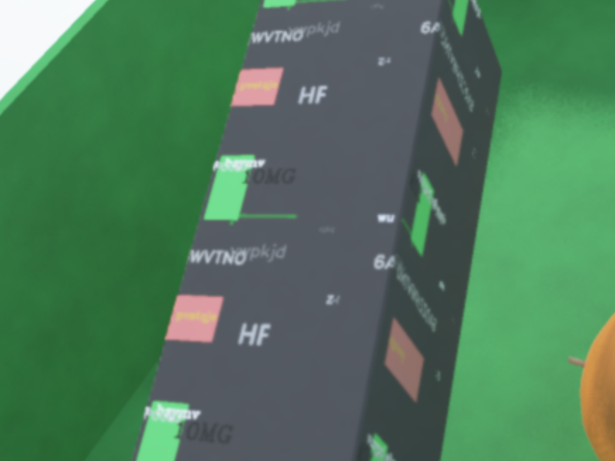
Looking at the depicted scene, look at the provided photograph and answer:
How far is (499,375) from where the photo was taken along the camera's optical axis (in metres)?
0.494

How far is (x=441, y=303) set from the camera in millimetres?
338

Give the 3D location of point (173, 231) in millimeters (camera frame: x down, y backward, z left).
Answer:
(0, -554, 67)

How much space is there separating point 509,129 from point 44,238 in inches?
10.02

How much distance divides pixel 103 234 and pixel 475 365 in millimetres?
181

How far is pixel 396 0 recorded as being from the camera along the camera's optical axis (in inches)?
13.46

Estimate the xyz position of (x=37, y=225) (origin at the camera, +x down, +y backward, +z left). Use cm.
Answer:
(-0.2, -48.2, 11.7)

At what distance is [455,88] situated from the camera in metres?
0.348

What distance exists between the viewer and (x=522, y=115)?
1.964 feet

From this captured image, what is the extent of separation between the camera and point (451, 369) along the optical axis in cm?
34.9

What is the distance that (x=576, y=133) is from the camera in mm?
577

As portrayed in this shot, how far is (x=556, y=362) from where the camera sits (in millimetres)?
489

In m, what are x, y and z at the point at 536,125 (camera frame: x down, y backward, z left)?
(-0.056, -0.590, -0.122)

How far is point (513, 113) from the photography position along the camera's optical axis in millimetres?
602
